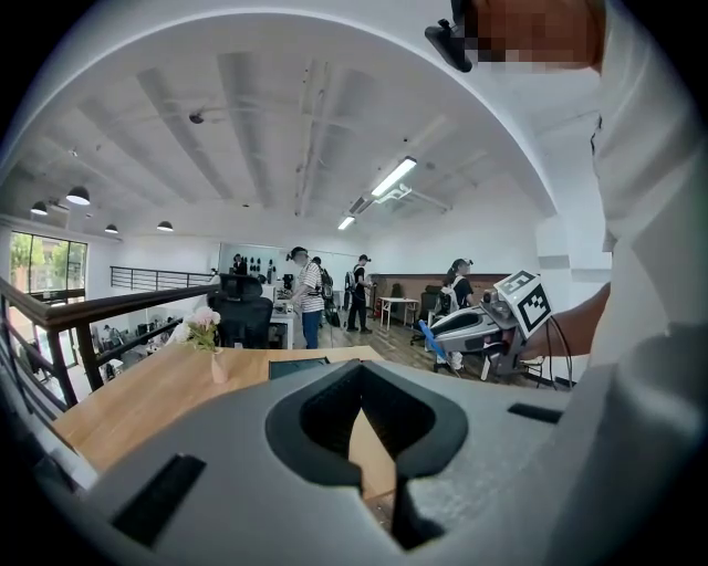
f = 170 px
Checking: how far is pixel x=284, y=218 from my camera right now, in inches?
Around 212.6 inches.
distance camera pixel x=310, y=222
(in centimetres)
About 560.2 centimetres.
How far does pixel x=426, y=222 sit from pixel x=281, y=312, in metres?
It comes to 3.738 metres.
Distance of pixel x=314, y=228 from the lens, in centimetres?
It's 564.0 centimetres away.
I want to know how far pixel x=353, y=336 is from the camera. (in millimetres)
Pixel x=353, y=336 sits about 3361 millimetres away.
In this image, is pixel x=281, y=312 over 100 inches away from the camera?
no
